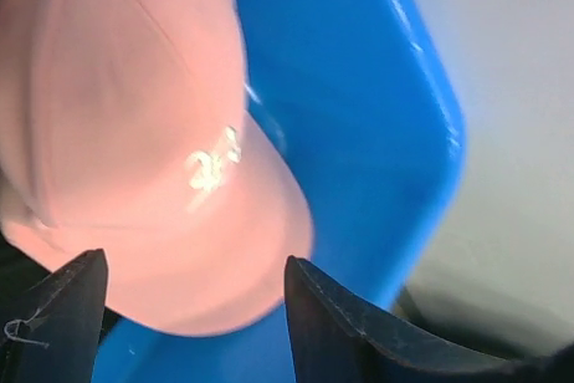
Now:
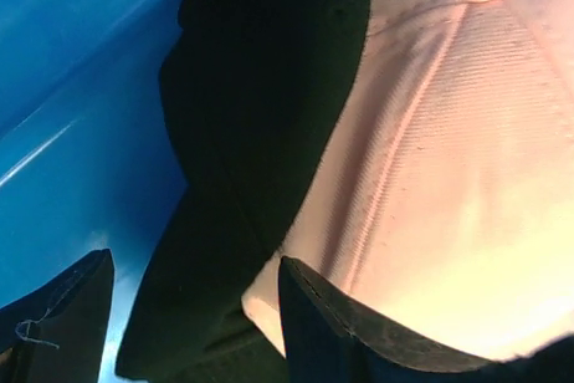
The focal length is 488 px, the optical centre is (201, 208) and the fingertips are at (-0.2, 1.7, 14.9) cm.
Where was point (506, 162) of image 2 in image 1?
[120, 55]
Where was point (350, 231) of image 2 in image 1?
[36, 139]
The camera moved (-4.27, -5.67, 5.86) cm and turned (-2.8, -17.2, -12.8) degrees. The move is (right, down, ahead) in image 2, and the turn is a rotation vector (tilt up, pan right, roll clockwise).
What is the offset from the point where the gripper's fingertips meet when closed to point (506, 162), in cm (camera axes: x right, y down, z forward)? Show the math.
Match in image 1: (120, 55)
Lens distortion: small
Corrected for the turn = (120, 55) rotated by (2.8, 17.2, 12.8) degrees = (306, 29)
Parallax in x = 306 - 506 = -200 px
Pixels from centre = 306 - 201 = 105 px
Depth = (focal length · move right - pixels from centre · move ahead) / parallax = (488 · (-4.27) - 105 · 5.86) / (-200) = (-2083.76 - 615.3) / (-200) = -2699.06 / (-200) = 13.5 cm
Right of the camera ≈ 8.6 cm
Down from the camera ≈ -1.3 cm
Offset = (right, down, depth) - fingertips = (8.6, -1.3, 13.5) - (-0.2, 1.7, 14.9) = (8.8, -3.0, -1.4) cm
Between the fingers? no
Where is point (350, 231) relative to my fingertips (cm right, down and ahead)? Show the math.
Match in image 1: (36, 139)
Lens distortion: small
Corrected for the turn = (36, 139) rotated by (2.8, 17.2, 12.8) degrees = (207, 101)
Parallax in x = 207 - 350 = -143 px
Pixels from centre = 207 - 201 = 6 px
Depth = (focal length · move right - pixels from centre · move ahead) / parallax = (488 · (-4.27) - 6 · 5.86) / (-143) = (-2083.76 - 35.16) / (-143) = -2118.92 / (-143) = 14.8 cm
Right of the camera = (x - centre x) · depth / focal length = (350 - 201) · 14.8 / 488 = 4.5 cm
Down from the camera = (y - centre y) · depth / focal length = (231 - 208) · 14.8 / 488 = 0.7 cm
Offset = (right, down, depth) - fingertips = (4.5, 0.7, 14.8) - (-0.2, 1.7, 14.9) = (4.7, -1.0, -0.1) cm
Between the fingers? maybe
